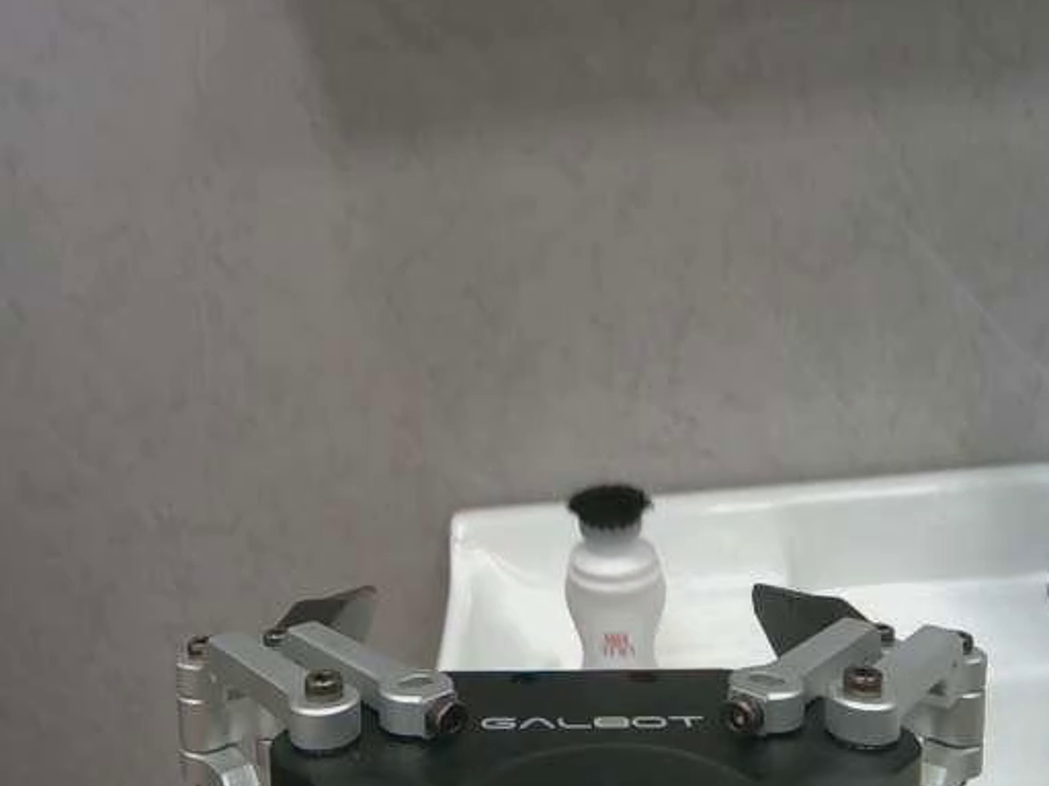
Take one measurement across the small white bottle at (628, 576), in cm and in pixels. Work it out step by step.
Actual span ≈ 4.0 cm
Opposite edges: (566, 576), (662, 576)
Span in the image = 662 - 566 = 96 px
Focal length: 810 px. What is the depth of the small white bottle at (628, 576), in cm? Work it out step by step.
Distance = focal length * actual span / span in the image = 810 * 4.0 / 96 = 33.8 cm
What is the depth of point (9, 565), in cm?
56.3
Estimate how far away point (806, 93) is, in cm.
47.3
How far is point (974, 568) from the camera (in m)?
0.52
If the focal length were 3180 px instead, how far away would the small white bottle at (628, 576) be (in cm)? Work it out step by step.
Distance = focal length * actual span / span in the image = 3180 * 4.0 / 96 = 132.5 cm
